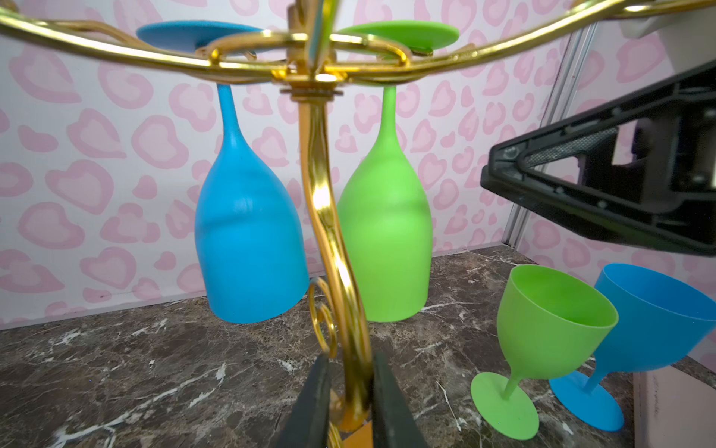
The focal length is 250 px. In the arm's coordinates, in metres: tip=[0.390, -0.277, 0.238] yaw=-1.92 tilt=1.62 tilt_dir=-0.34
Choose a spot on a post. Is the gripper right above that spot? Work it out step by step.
Post: at (320, 195)
Spot straight below the gripper: (346, 369)
Offset right in the image ≈ -0.012 m
Offset up in the image ≈ 0.015 m
Image right, in the arm's axes = (cos(yaw), sin(yaw)) = (cos(-1.92), sin(-1.92)) = (-0.342, -0.940)
Image up, in the arm's axes = (-sin(yaw), cos(yaw)) = (0.940, -0.342)
Move = offset right × image right + offset up × image up = -0.012 × (-0.342, -0.940) + 0.015 × (0.940, -0.342) = (0.018, 0.006) m
Goal = tip + move = (0.390, -0.277) + (0.018, 0.006) = (0.408, -0.271) m
Distance to move = √(0.018² + 0.006²) = 0.019 m
Lined up (within 0.02 m)? 0.019 < 0.02, so yes
